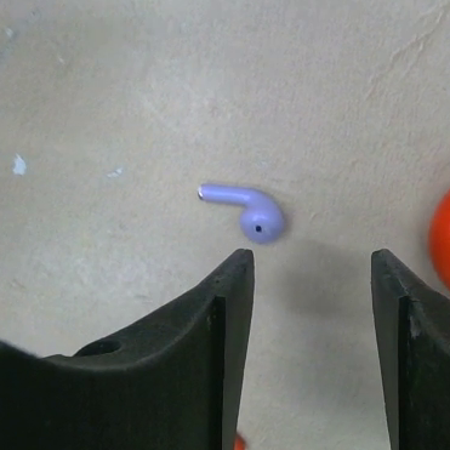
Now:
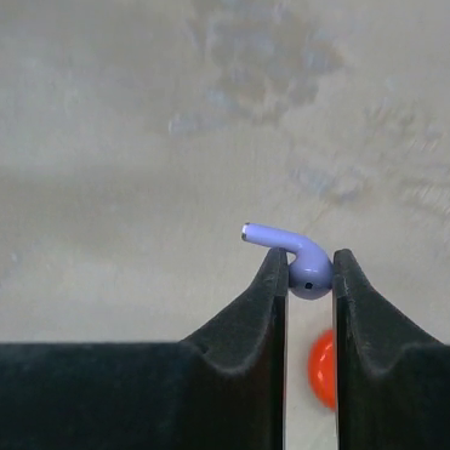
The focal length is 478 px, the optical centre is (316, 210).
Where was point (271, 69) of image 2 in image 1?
out of view
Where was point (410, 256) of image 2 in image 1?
out of view
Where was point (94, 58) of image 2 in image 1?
out of view
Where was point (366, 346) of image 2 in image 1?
on the gripper
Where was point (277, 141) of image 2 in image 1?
out of view
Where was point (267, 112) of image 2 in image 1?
out of view
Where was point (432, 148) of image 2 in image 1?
out of view
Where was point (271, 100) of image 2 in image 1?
out of view
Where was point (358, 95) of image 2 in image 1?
out of view
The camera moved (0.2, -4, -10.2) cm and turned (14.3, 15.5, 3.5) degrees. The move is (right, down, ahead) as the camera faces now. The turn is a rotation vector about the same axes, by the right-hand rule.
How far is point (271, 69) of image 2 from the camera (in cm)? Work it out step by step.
Match in image 1: out of view, so can't triangulate
Estimated depth ≈ 29.0 cm
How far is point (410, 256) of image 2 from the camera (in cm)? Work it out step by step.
Match in image 1: out of view, so can't triangulate
Estimated depth ≈ 29.7 cm
